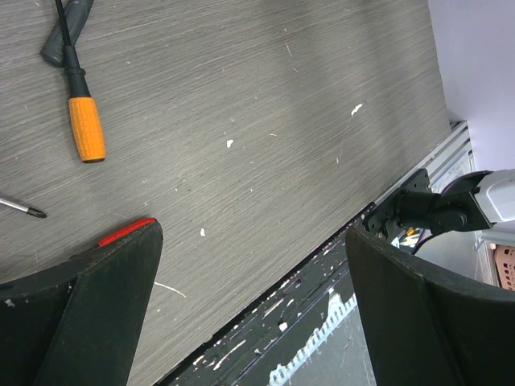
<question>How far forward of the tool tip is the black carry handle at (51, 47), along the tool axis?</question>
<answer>6.8 in.</answer>
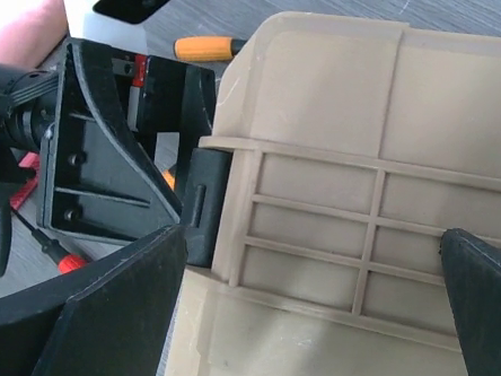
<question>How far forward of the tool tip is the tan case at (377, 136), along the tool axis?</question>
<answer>1.4 in.</answer>
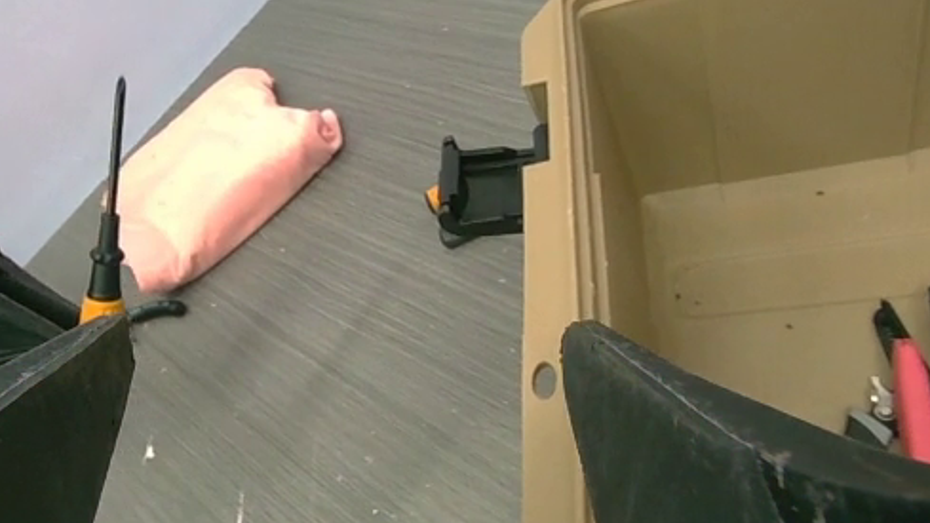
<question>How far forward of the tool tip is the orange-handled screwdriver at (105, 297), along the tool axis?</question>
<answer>5.0 in.</answer>
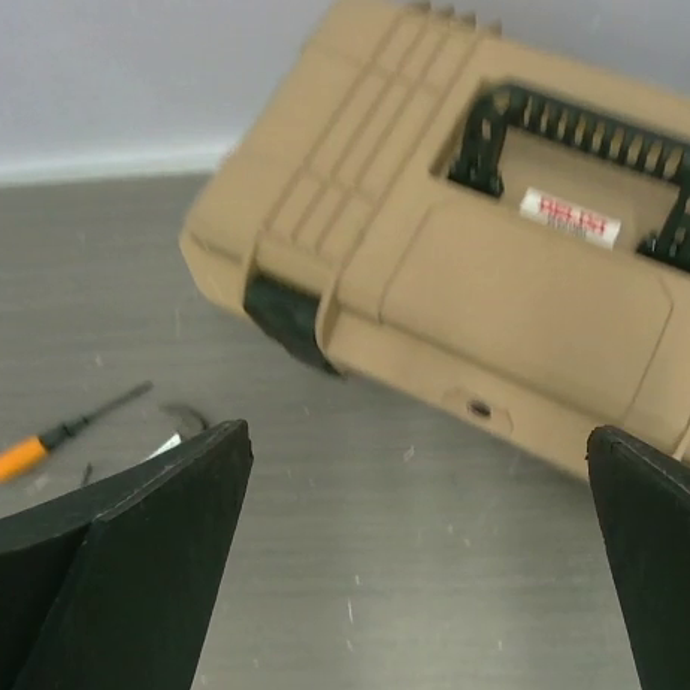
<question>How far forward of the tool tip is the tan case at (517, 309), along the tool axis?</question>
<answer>5.7 in.</answer>
